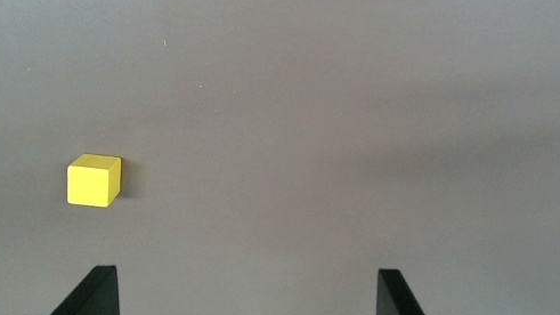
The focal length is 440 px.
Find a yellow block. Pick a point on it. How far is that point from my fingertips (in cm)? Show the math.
Where the fingertips would meet: at (252, 280), depth ≈ 16.4 cm
Yellow block: at (94, 175), depth ≈ 52.6 cm
Forward = object depth - fingertip depth = 52.6 - 16.4 = 36.2 cm
Right of the fingertips ≈ -21.3 cm
Down from the fingertips ≈ 0.7 cm
Straight-line distance = √(forward² + right² + down²) = √(36.2² + (-21.3)² + 0.7²) = 42.0 cm
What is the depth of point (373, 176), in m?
0.591
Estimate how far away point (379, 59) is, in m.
0.555
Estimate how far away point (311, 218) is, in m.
0.604
